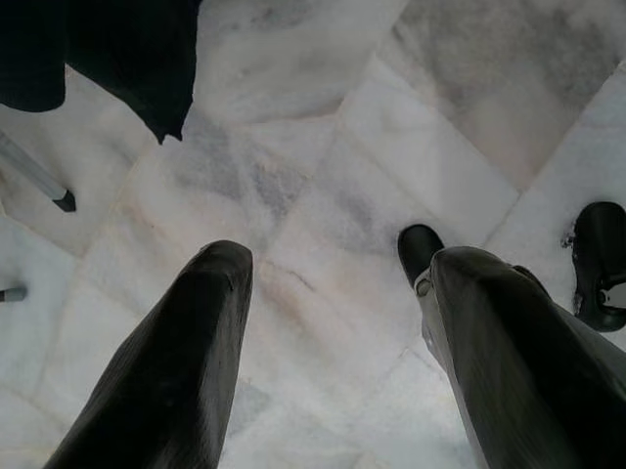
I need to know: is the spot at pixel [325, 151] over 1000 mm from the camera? No.
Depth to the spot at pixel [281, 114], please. ~638 mm.
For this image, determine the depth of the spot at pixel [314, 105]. ~632 mm.
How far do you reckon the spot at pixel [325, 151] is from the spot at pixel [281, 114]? ~93 mm.
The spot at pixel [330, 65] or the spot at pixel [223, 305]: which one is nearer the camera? The spot at pixel [223, 305].
